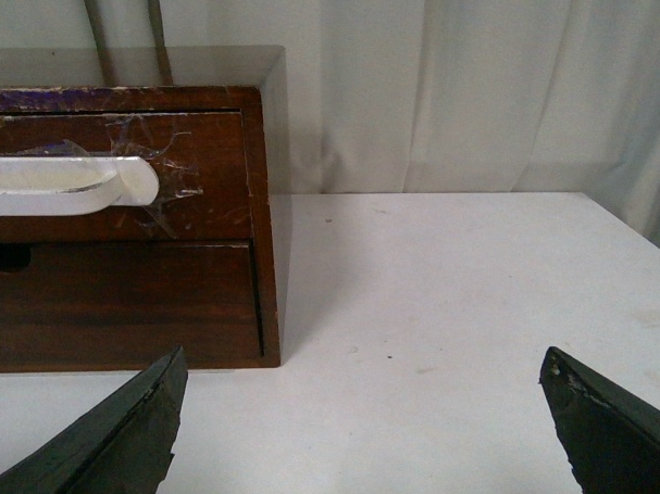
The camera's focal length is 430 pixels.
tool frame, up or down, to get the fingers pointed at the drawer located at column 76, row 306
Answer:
It's down.
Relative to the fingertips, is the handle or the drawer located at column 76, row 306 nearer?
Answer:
The handle is nearer.
